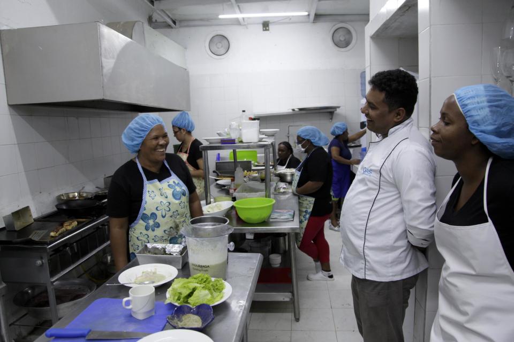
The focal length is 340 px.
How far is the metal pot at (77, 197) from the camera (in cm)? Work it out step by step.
Edge pixels: (56, 198), (94, 193)
Actual span: about 36.3 cm
Span in the image = sqrt((94 - 56)^2 + (198 - 193)^2) = 38 px
Depth = focal length * actual span / span in the image = 340 * 36.3 / 38 = 324.8 cm
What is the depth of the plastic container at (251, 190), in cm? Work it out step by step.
Edge pixels: (233, 193), (273, 191)
Actual span: about 35.6 cm
Span in the image = sqrt((273 - 233)^2 + (193 - 191)^2) = 40 px
Depth = focal length * actual span / span in the image = 340 * 35.6 / 40 = 302.6 cm
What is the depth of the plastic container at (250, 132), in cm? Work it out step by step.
Edge pixels: (250, 120), (250, 142)
Actual span: about 16.9 cm
Span in the image = 142 - 120 = 22 px
Depth = focal length * actual span / span in the image = 340 * 16.9 / 22 = 261.2 cm
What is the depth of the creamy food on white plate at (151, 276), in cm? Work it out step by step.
Edge pixels: (134, 280), (165, 277)
Actual span: about 13.0 cm
Span in the image = sqrt((165 - 134)^2 + (280 - 277)^2) = 31 px
Depth = focal length * actual span / span in the image = 340 * 13.0 / 31 = 142.6 cm
